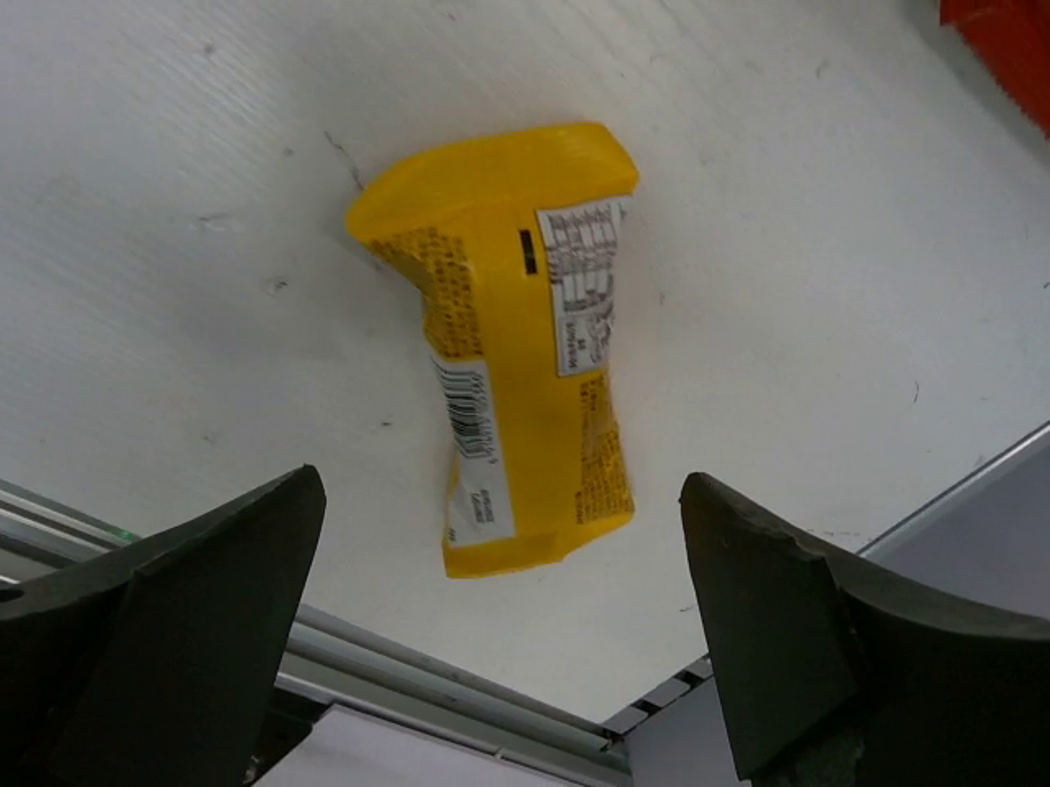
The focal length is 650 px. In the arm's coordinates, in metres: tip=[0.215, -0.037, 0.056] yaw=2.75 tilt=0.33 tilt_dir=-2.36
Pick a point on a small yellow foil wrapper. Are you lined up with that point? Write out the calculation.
Small yellow foil wrapper: pixel (509, 361)
Where the gripper would land: (492, 435)
Offset right in the image ~ 0.004 m
Offset up in the image ~ 0.023 m
Image right, in the arm's axes = (cos(yaw), sin(yaw)) = (cos(2.75), sin(2.75)) = (-0.924, 0.382)
Image up, in the arm's axes = (-sin(yaw), cos(yaw)) = (-0.382, -0.924)
Move = offset right * image right + offset up * image up = 0.004 * (-0.924, 0.382) + 0.023 * (-0.382, -0.924) = (-0.012, -0.020) m
Target = tip + move = (0.215, -0.037) + (-0.012, -0.020) = (0.203, -0.057) m
Length of the move = sqrt((-0.012)**2 + (-0.020)**2) = 0.023 m
Lined up (within 0.02 m)? 0.023 >= 0.02, so no
